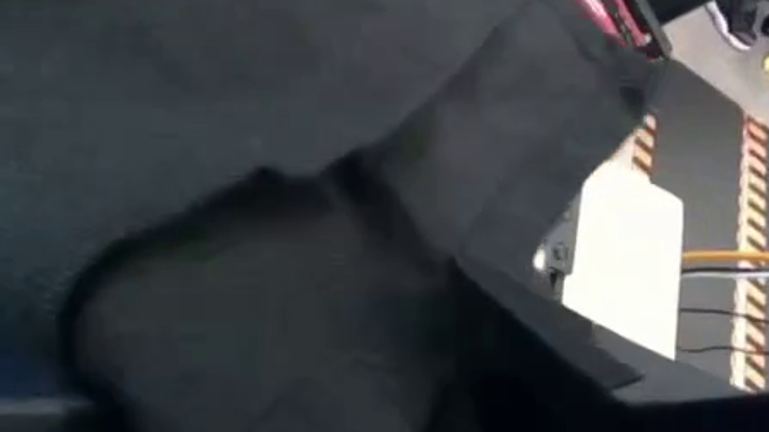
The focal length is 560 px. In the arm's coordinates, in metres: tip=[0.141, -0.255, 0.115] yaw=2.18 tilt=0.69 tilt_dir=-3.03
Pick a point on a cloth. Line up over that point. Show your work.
Cloth: pixel (248, 140)
Spot straight below the gripper: (367, 280)
Offset right in the image ≈ -0.026 m
Offset up in the image ≈ 0.023 m
Image right, in the arm's axes = (cos(yaw), sin(yaw)) = (cos(2.18), sin(2.18)) = (-0.572, 0.820)
Image up, in the arm's axes = (-sin(yaw), cos(yaw)) = (-0.820, -0.572)
Move = offset right × image right + offset up × image up = -0.026 × (-0.572, 0.820) + 0.023 × (-0.820, -0.572) = (-0.004, -0.034) m
Target = tip + move = (0.141, -0.255) + (-0.004, -0.034) = (0.137, -0.289) m
Distance to move = √((-0.004)² + (-0.034)²) = 0.034 m
Lined up before moving (within 0.02 m)? 0.034 ≥ 0.02, so no
